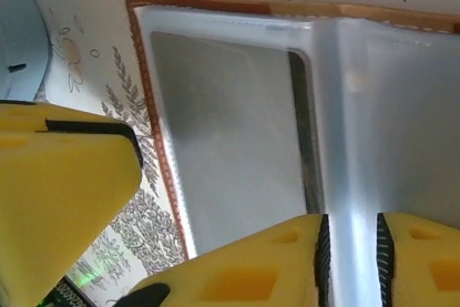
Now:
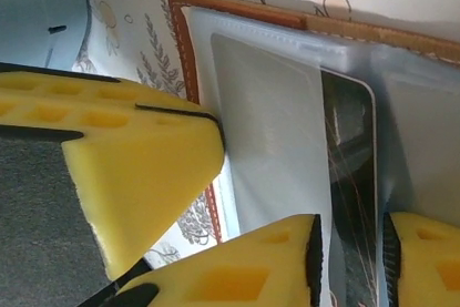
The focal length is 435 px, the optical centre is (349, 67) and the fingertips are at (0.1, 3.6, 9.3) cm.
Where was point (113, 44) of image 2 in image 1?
[76, 81]
